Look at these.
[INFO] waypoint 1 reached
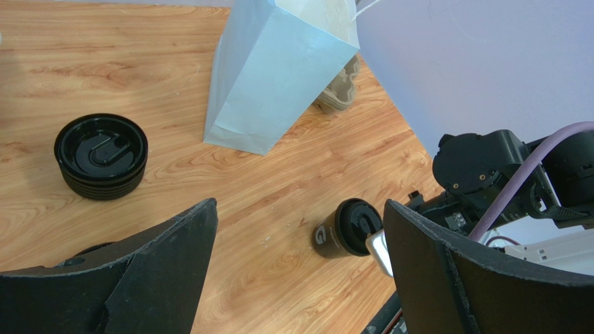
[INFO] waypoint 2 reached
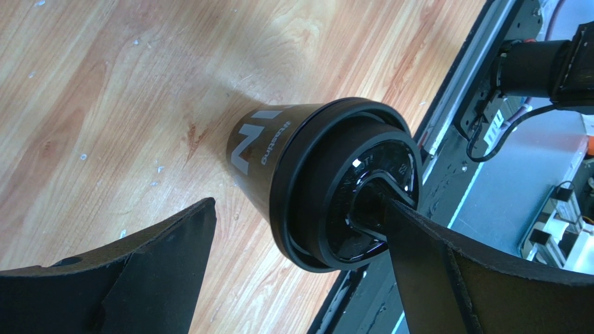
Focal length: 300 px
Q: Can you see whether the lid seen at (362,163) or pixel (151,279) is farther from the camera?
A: The lid seen at (362,163)
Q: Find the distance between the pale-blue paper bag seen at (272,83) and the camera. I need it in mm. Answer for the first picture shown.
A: 389mm
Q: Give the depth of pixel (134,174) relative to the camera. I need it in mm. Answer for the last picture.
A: 182mm
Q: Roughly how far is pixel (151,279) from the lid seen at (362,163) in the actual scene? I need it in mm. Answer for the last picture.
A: 87mm
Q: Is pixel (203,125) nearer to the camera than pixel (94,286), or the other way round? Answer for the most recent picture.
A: Pixel (94,286)
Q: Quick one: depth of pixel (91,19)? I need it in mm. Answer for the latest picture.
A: 151mm
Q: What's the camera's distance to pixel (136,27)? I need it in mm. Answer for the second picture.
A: 163mm
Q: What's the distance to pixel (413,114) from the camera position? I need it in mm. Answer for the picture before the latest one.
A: 908mm
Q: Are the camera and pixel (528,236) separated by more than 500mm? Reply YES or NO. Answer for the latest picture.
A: YES
